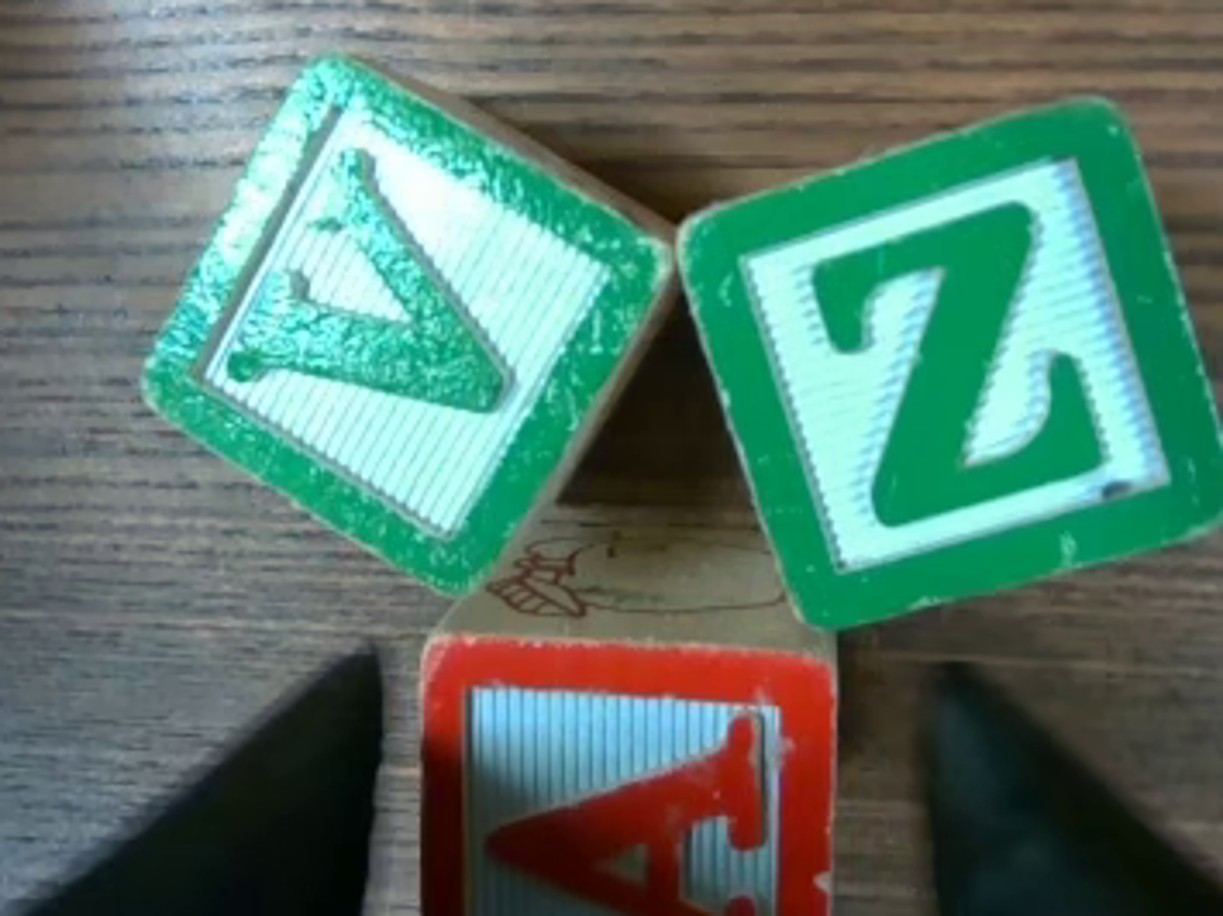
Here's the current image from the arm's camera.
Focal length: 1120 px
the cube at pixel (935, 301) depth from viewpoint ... 75mm
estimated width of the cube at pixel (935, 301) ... 31mm
